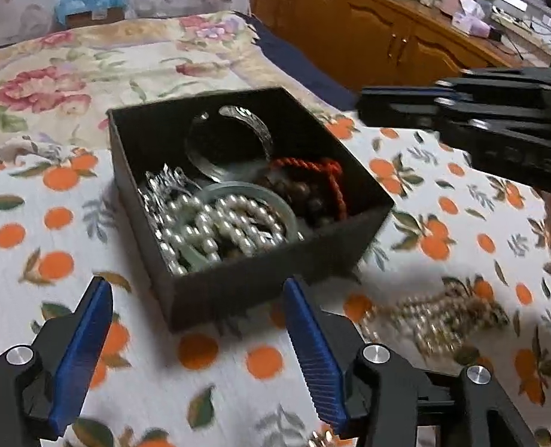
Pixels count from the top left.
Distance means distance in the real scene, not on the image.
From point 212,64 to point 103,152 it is 0.862 metres.
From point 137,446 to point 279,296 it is 0.112 metres.
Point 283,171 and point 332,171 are 0.045 metres apart.
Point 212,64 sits 1.006 metres from the camera.
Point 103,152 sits 0.253 metres from the camera.
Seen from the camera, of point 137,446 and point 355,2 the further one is point 355,2.
